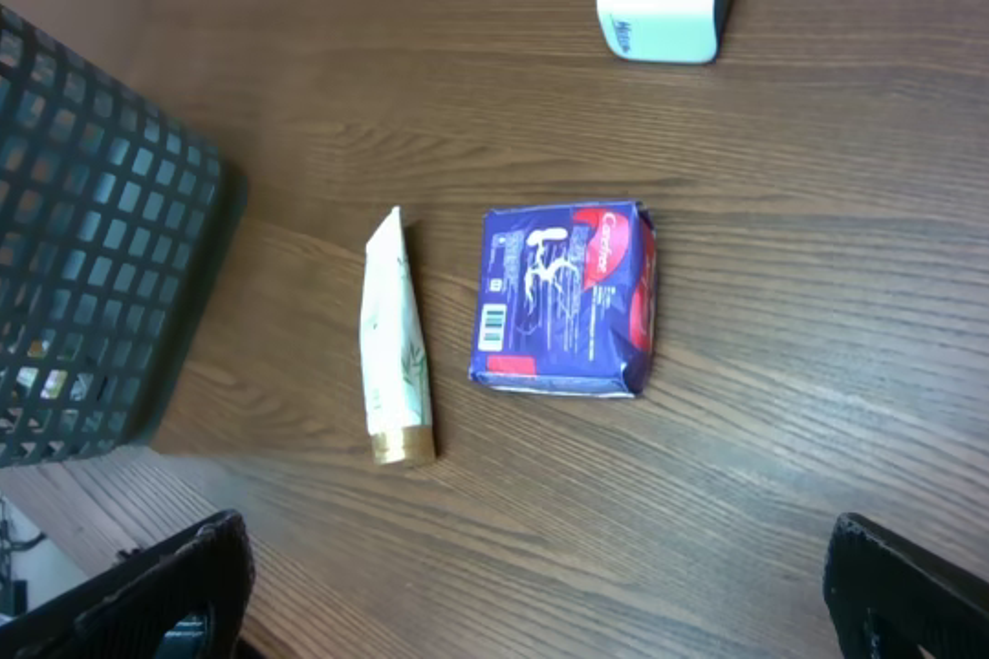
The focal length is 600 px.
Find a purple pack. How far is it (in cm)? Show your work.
Position in the image: (563, 339)
Endpoints: (558, 392), (570, 204)
Span in pixels = sqrt((570 - 558)**2 + (392 - 204)**2) = 188 px
True span ~ 13.0 cm
Depth = focal length * true span / span in pixels = 600 * 13.0 / 188 = 41.5 cm
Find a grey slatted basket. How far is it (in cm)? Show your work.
Position in the image: (97, 194)
Endpoints: (99, 70), (99, 453)
Span in pixels = 453 - 70 = 383 px
True span ~ 35.9 cm
Depth = focal length * true span / span in pixels = 600 * 35.9 / 383 = 56.2 cm
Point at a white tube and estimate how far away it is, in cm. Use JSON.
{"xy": [396, 378], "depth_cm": 46.2}
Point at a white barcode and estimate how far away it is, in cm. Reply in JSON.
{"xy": [493, 317], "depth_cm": 42.2}
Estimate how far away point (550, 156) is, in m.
0.497
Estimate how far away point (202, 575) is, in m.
0.082
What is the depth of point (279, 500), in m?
0.547
